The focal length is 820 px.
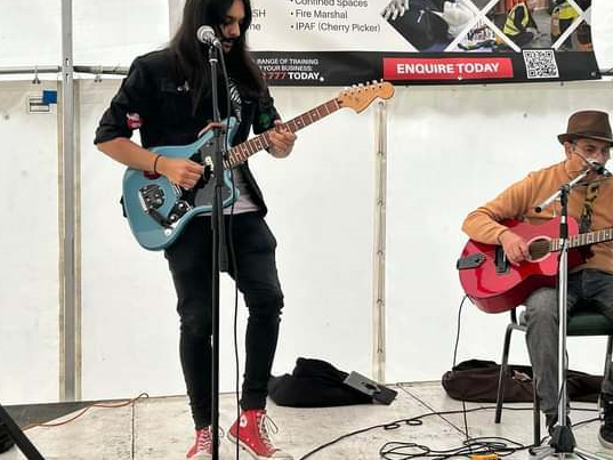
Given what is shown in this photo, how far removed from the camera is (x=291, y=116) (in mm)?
4219

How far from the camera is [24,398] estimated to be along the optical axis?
13.2 feet

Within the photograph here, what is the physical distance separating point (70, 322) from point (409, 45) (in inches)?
86.4

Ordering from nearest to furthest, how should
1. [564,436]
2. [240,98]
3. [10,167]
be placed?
[564,436], [240,98], [10,167]

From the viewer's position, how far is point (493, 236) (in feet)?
10.6

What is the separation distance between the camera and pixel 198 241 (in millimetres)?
2909

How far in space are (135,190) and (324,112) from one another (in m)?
0.77

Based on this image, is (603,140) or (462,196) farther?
(462,196)

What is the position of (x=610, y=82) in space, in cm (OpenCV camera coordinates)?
(163, -79, 434)

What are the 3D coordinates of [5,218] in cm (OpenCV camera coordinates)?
(-147, -6, 407)

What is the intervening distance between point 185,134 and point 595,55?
242 cm

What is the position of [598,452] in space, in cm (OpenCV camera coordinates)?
(105, 80, 290)

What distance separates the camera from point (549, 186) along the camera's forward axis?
11.0 feet

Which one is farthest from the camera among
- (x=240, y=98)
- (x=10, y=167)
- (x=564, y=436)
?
(x=10, y=167)

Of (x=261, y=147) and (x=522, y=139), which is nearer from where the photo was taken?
(x=261, y=147)

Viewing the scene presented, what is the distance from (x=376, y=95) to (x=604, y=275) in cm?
117

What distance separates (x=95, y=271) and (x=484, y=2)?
241 centimetres

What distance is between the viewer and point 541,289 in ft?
10.3

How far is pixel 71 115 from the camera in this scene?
406 cm

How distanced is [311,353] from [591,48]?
2.17 meters

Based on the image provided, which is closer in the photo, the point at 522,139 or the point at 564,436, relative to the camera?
the point at 564,436

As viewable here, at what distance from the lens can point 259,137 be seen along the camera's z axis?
9.89ft

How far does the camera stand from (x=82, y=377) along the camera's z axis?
4.10 metres
